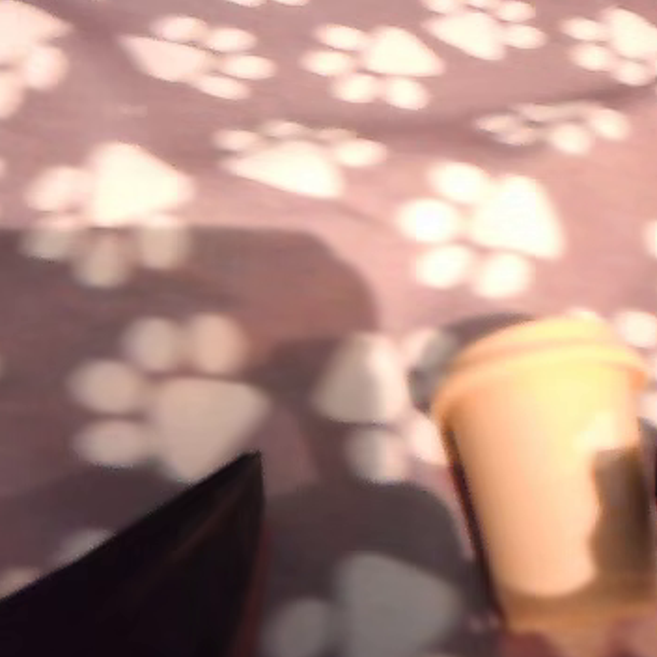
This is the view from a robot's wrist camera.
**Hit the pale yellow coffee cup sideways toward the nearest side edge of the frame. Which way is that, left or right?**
Right

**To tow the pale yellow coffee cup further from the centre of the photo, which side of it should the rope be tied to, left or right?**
Right

